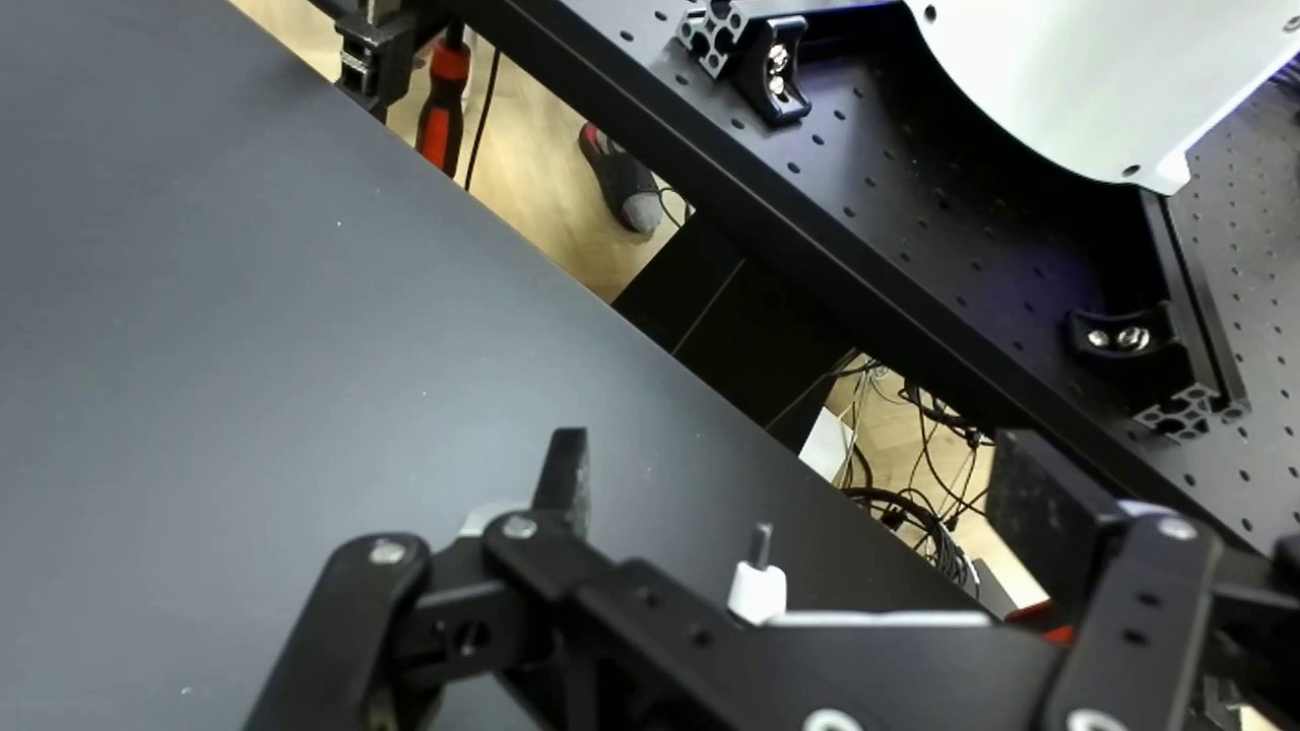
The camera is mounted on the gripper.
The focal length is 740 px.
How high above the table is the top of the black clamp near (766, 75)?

9.5 cm

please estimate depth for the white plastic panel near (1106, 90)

33.6 cm

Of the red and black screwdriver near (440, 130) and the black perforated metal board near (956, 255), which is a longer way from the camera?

the red and black screwdriver

